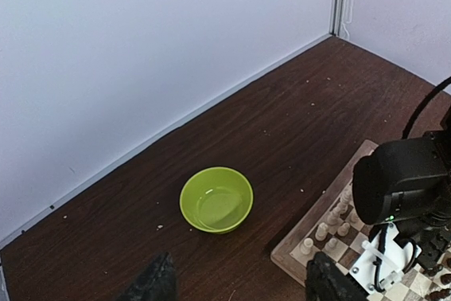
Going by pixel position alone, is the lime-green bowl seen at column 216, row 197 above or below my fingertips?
In the camera image, the lime-green bowl seen at column 216, row 197 is above the fingertips.
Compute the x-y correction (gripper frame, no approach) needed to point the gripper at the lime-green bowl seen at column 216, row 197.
It's 4.1 centimeters left and 20.1 centimeters down.
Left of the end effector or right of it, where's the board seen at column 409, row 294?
From what I can see, right.
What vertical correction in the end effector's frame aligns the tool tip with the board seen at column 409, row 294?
It's 24.3 centimeters down.
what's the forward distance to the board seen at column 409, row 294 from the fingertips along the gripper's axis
Estimated 9.4 centimeters.
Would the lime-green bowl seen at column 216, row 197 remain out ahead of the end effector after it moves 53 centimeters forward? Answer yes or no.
No.
